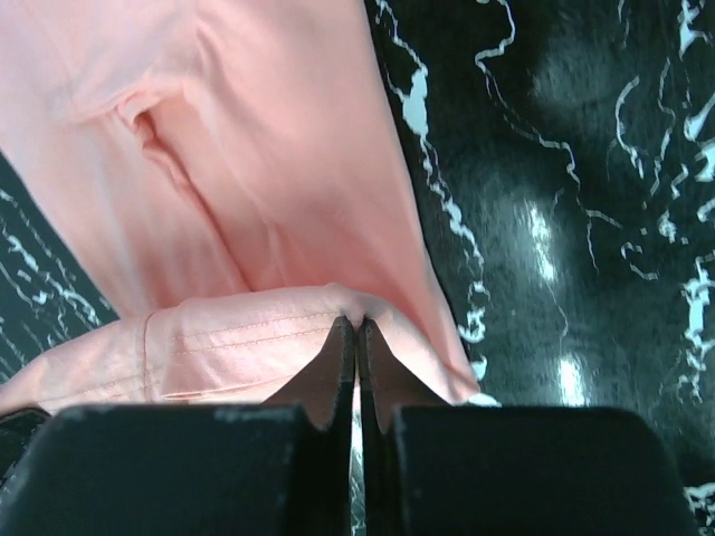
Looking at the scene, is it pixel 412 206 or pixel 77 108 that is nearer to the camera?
pixel 412 206

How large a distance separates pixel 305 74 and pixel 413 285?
0.382 feet

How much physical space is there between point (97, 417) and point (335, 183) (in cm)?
19.1

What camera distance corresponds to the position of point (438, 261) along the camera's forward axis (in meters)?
0.231

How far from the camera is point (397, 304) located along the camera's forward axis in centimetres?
24.2

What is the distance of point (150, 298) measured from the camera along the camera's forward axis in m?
0.293

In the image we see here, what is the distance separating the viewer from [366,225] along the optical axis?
22.5cm

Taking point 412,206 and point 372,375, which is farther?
point 412,206

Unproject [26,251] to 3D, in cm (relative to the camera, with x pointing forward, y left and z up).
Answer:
(31.2, 24.2, 1.5)

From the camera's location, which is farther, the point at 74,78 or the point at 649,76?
the point at 74,78

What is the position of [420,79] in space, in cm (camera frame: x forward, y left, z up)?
(18.8, -2.5, 8.3)

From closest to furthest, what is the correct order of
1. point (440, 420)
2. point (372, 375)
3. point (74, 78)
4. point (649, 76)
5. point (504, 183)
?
1. point (440, 420)
2. point (372, 375)
3. point (649, 76)
4. point (504, 183)
5. point (74, 78)

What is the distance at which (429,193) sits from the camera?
0.214 meters

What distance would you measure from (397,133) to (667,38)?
108 millimetres

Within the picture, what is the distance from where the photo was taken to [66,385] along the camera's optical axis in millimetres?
218

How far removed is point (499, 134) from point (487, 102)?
1.5cm

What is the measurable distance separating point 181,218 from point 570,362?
238mm

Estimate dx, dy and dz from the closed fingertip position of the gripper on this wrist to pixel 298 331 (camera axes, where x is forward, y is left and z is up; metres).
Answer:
(0.027, 0.024, -0.004)

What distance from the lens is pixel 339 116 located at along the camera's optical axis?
0.655 ft

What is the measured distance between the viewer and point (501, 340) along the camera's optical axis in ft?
0.811

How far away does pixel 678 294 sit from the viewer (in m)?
0.207

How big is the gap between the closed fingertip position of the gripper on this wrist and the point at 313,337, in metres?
0.031

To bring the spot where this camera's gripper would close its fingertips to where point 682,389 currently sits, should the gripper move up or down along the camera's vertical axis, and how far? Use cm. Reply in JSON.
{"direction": "down", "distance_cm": 4.4}

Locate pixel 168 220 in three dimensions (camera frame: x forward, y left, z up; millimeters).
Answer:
(261, 116, 31)

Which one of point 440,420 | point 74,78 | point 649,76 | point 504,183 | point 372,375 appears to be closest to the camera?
point 440,420

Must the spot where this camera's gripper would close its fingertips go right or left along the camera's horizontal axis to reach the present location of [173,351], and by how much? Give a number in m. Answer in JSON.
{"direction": "left", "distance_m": 0.082}

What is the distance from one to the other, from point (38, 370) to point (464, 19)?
26.1 centimetres
